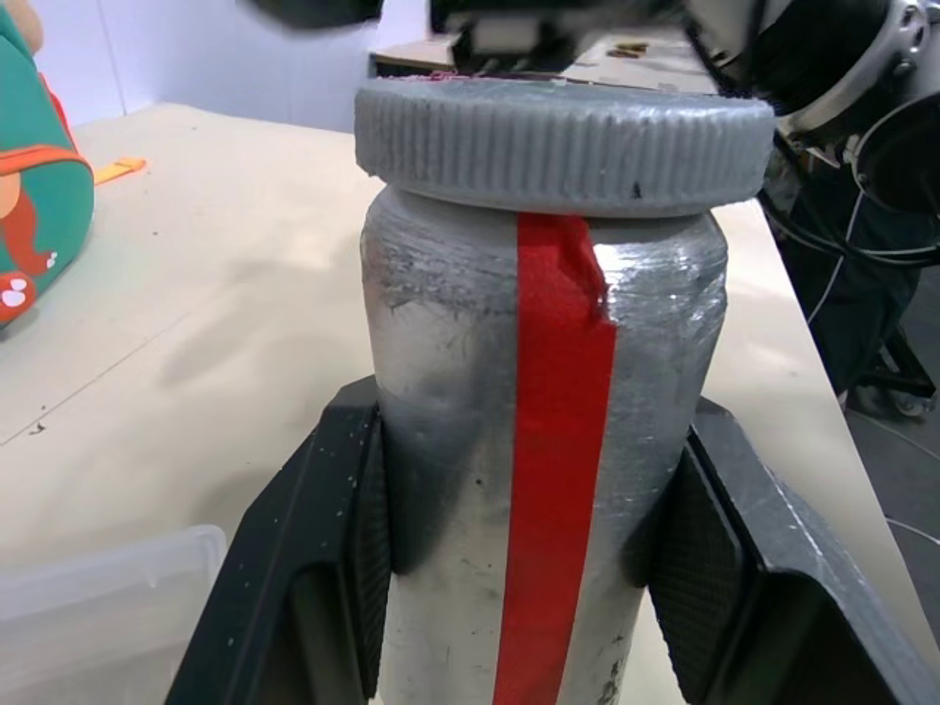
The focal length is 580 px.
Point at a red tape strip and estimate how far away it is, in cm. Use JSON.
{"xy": [566, 331], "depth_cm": 5.8}
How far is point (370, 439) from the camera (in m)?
0.074
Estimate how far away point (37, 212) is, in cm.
31.8
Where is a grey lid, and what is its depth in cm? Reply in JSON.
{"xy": [514, 146], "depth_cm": 5.5}
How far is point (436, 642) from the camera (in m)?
0.081
